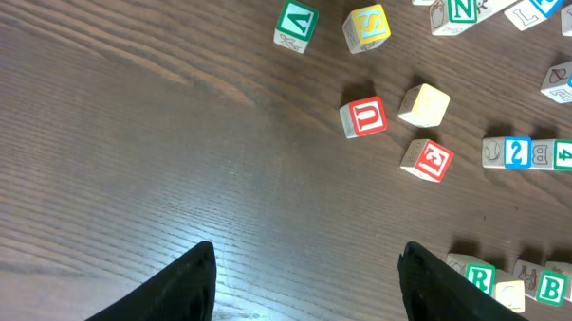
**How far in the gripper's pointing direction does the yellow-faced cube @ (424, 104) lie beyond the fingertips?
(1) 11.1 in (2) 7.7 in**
2

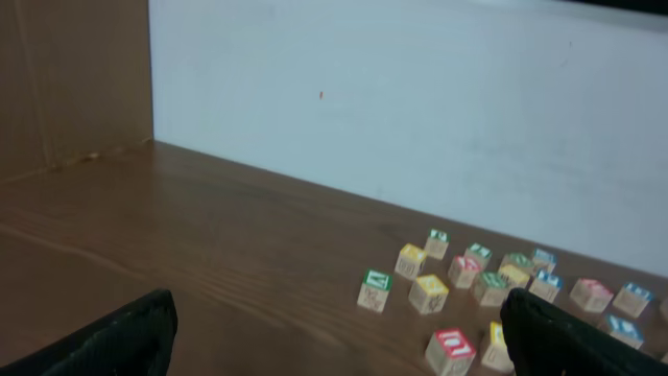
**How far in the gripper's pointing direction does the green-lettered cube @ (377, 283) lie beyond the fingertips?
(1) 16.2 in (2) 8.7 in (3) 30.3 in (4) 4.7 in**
2

